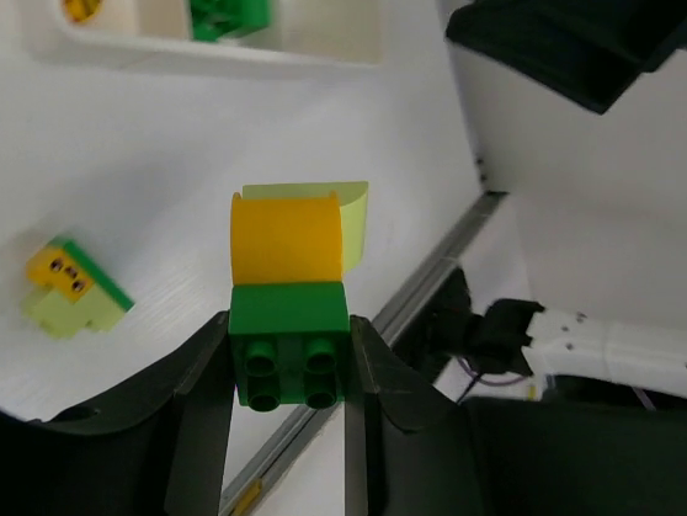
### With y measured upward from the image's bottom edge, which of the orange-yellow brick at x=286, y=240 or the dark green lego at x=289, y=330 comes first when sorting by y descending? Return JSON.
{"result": "the orange-yellow brick"}

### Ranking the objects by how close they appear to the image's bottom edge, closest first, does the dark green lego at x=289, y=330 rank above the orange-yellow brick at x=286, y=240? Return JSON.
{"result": "yes"}

